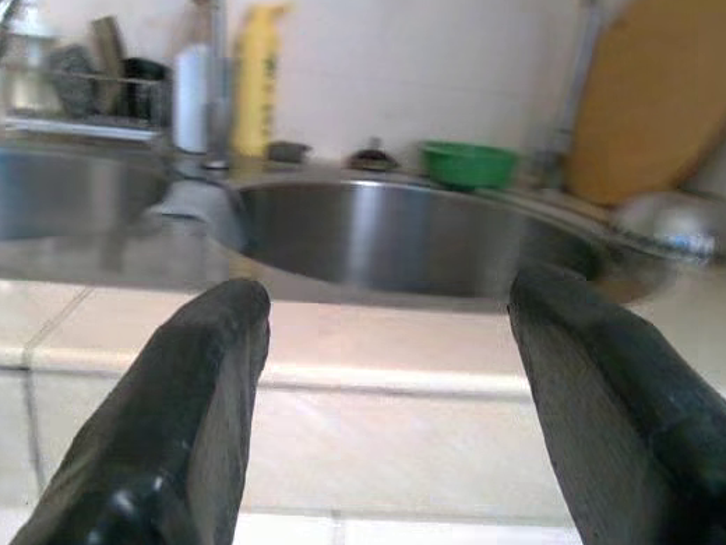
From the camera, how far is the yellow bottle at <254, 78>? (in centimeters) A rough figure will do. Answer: 70 cm
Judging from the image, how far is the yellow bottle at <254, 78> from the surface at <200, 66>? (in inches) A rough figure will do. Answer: 3 in
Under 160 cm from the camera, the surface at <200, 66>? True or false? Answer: True
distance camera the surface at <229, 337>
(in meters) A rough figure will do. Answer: 0.08 m
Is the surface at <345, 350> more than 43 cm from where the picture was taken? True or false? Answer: False
